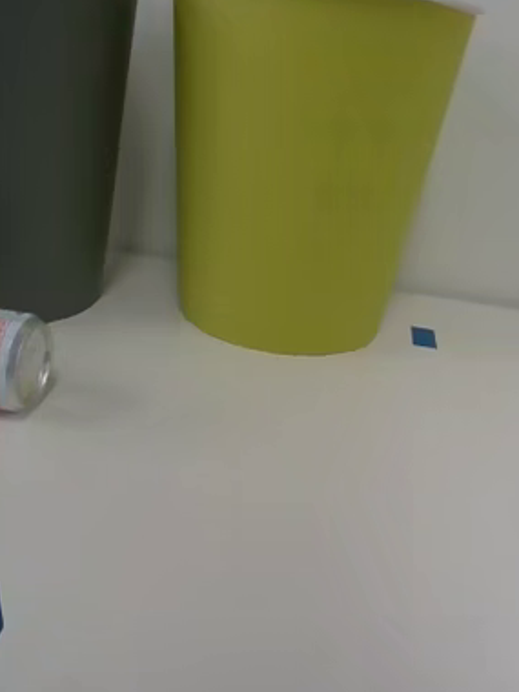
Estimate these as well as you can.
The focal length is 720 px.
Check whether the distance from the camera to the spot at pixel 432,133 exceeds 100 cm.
no
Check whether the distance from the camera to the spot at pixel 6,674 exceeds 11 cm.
yes
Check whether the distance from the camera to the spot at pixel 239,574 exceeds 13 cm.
yes
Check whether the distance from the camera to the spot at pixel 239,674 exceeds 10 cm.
yes
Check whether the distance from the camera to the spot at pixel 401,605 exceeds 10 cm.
yes
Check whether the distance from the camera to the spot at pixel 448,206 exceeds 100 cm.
no
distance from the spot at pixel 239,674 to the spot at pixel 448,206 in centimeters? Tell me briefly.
Just about 47.4 cm.
